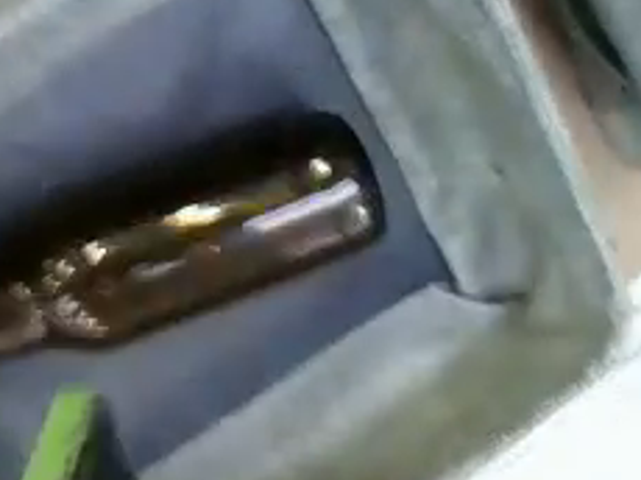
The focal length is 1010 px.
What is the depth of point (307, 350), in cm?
40.5
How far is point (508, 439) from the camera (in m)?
0.350
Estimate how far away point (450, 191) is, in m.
0.405
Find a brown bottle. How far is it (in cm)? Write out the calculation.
Pixel: (140, 252)
Edges: (81, 190), (138, 335)
Apparent size = √((138 - 81)² + (335 - 190)²) = 156 px
Real size ≈ 5.4 cm
Depth = focal length · real size / apparent size = 1010 · 5.4 / 156 = 35.0 cm
